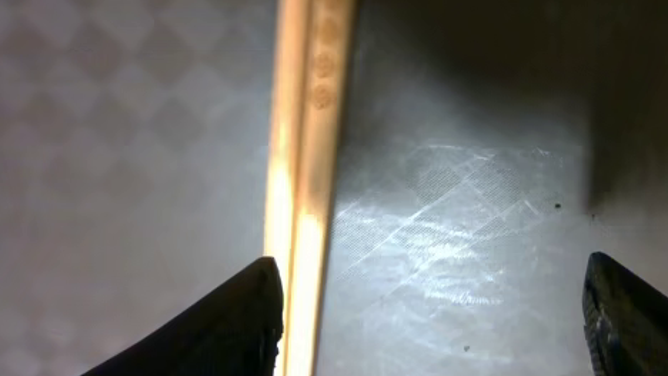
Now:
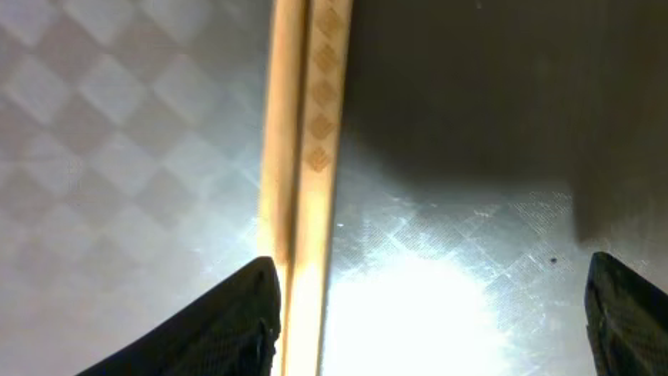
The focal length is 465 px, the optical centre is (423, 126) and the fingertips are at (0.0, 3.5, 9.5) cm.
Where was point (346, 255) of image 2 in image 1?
[347, 188]
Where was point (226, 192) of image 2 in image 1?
[234, 121]
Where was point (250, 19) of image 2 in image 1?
out of view
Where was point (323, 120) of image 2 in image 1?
[326, 58]
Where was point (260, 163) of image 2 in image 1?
[269, 96]
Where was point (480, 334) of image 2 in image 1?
[472, 275]
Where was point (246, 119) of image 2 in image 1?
[254, 50]
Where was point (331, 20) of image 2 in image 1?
out of view
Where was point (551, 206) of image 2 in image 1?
[551, 154]
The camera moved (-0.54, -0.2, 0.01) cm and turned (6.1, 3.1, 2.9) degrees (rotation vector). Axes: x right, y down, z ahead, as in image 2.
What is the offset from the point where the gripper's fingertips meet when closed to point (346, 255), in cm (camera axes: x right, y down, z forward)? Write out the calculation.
In image 1: (347, 188)
Lens distortion: small
Corrected for the turn = (347, 188) rotated by (-6.1, -3.1, -2.9) degrees = (324, 245)
Disparity in x = 324 - 346 = -22 px
Pixels from centre = 324 - 423 = -99 px
Depth = (focal length × move right - pixels from centre × move ahead) / disparity = (465 × (-0.54) - (-99) × 0.01) / (-22) = (-251.1 - (-0.99)) / (-22) = -250.11 / (-22) = 11.4 cm
Right of the camera = (x - centre x) × depth / focal length = (346 - 423) × 11.4 / 465 = -1.9 cm
Down from the camera = (y - centre y) × depth / focal length = (255 - 126) × 11.4 / 465 = 3.2 cm
Offset = (right, down, depth) - fingertips = (-1.9, 3.2, 11.4) - (0.0, 3.5, 9.5) = (-1.9, -0.3, 1.9) cm
Is that point where the fingertips would close? no
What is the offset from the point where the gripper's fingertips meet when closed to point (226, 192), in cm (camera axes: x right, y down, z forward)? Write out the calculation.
In image 1: (234, 121)
Lens distortion: small
Corrected for the turn = (234, 121) rotated by (-6.1, -3.1, -2.9) degrees = (204, 182)
Disparity in x = 204 - 226 = -22 px
Pixels from centre = 204 - 423 = -219 px
Depth = (focal length × move right - pixels from centre × move ahead) / disparity = (465 × (-0.54) - (-219) × 0.01) / (-22) = (-251.1 - (-2.19)) / (-22) = -248.91 / (-22) = 11.3 cm
Right of the camera = (x - centre x) × depth / focal length = (226 - 423) × 11.3 / 465 = -4.8 cm
Down from the camera = (y - centre y) × depth / focal length = (192 - 126) × 11.3 / 465 = 1.6 cm
Offset = (right, down, depth) - fingertips = (-4.8, 1.6, 11.3) - (0.0, 3.5, 9.5) = (-4.8, -1.9, 1.8) cm
Is that point where the fingertips would close? no
